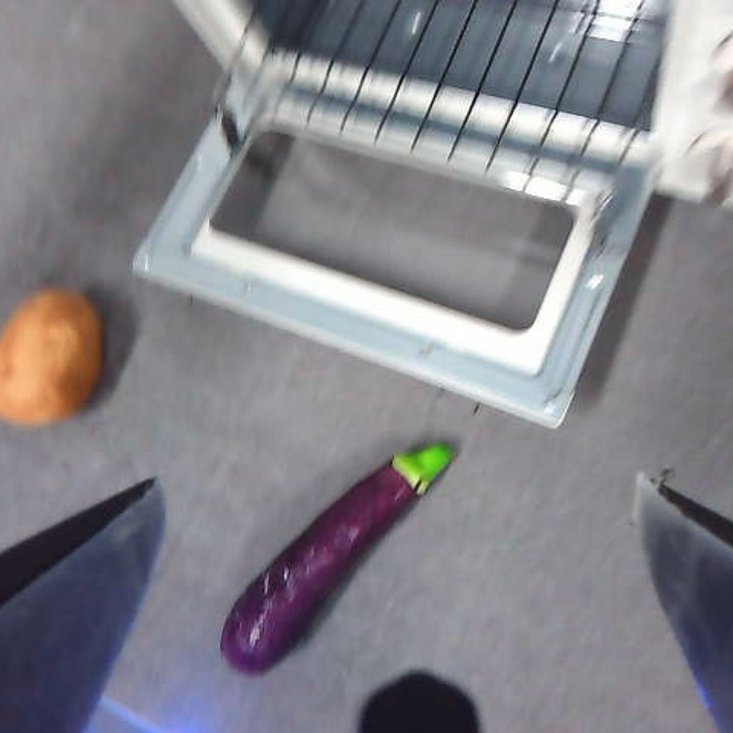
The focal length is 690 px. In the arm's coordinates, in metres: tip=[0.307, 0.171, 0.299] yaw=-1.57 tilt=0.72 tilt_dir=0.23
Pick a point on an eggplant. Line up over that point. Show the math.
Eggplant: at (283, 599)
Going straight down, the gripper lands at: (496, 566)
Gap right in the picture ~ -0.119 m
Gap up in the picture ~ -0.019 m
Picture right, in the arm's axes = (cos(yaw), sin(yaw)) = (cos(-1.57), sin(-1.57)) = (0.001, -1.000)
Picture up, in the arm's axes = (-sin(yaw), cos(yaw)) = (1.000, 0.001)
Move = gap right * picture right + gap up * picture up = -0.119 * (0.001, -1.000) + (-0.019) * (1.000, 0.001) = (-0.019, 0.119) m
Target = tip + move = (0.307, 0.171) + (-0.019, 0.119) = (0.288, 0.290) m
Distance to move = sqrt((-0.019)**2 + 0.119**2) = 0.121 m
Lined up before the move (within 0.02 m)? 0.121 >= 0.02, so no
